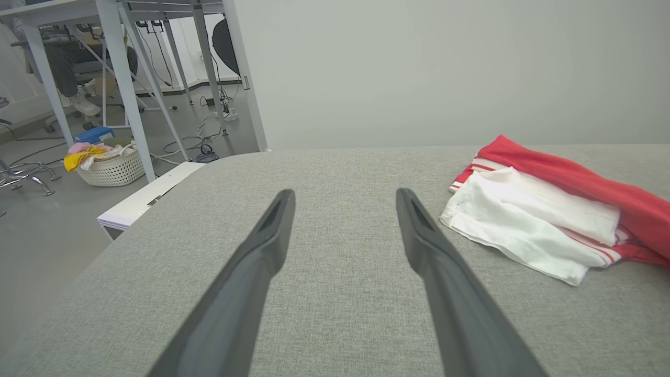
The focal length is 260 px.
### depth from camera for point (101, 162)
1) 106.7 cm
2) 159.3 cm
1

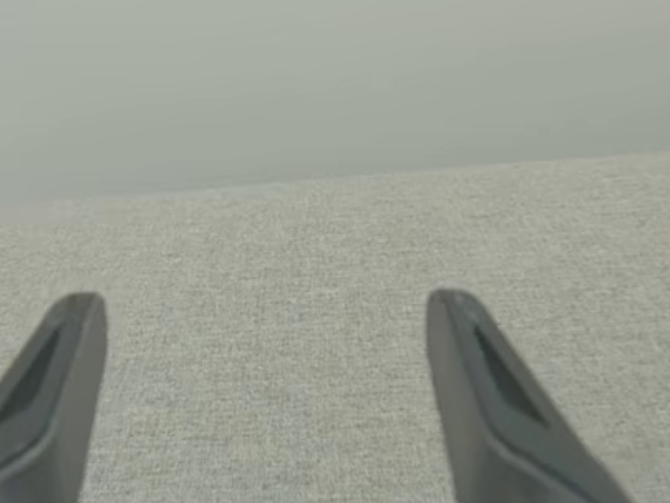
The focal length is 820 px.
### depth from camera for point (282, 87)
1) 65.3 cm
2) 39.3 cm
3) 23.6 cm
1

